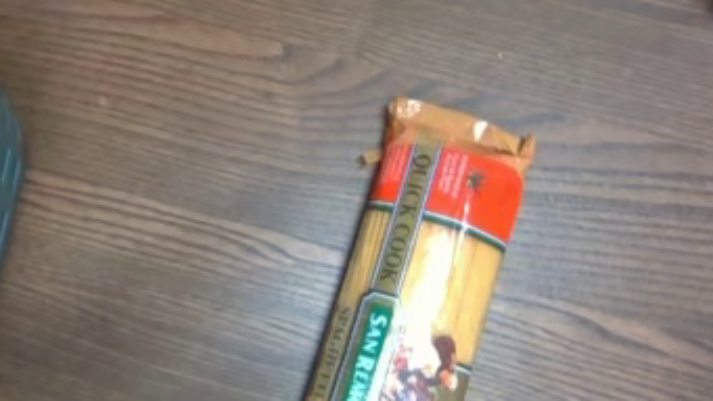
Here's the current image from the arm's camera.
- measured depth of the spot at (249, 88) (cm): 43.8
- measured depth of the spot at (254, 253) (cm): 41.7
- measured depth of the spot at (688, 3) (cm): 49.7
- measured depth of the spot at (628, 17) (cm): 48.8
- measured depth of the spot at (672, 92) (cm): 48.1
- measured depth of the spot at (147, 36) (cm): 43.5
